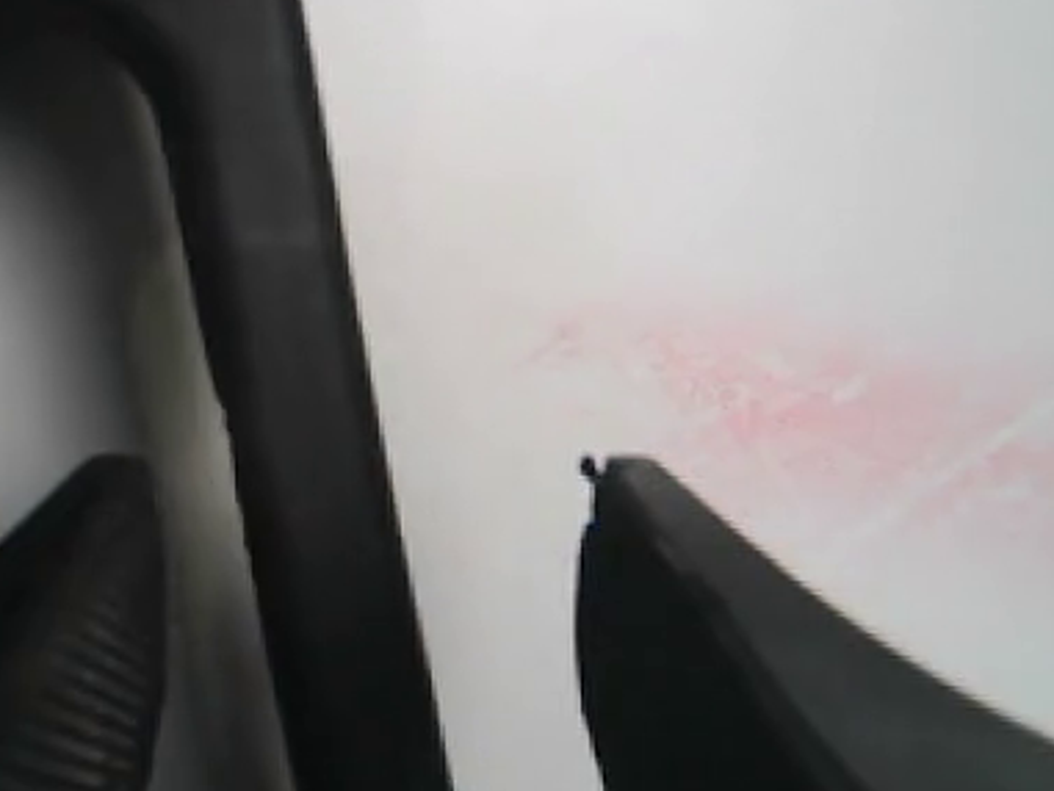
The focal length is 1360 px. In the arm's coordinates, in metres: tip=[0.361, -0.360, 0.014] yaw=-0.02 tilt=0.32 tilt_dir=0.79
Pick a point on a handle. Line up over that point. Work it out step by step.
Handle: pixel (302, 358)
Where the gripper would land: (370, 616)
Gap right in the picture ≈ -0.006 m
Gap up in the picture ≈ 0.024 m
Picture right, in the arm's axes = (cos(yaw), sin(yaw)) = (cos(-0.02), sin(-0.02)) = (1.000, -0.020)
Picture up, in the arm's axes = (-sin(yaw), cos(yaw)) = (0.020, 1.000)
Move = gap right × picture right + gap up × picture up = -0.006 × (1.000, -0.020) + 0.024 × (0.020, 1.000) = (-0.006, 0.024) m
Goal = tip + move = (0.361, -0.360) + (-0.006, 0.024) = (0.355, -0.336) m
Length of the move = √((-0.006)² + 0.024²) = 0.025 m
Lined up already (within 0.02 m)? 0.025 ≥ 0.02, so no
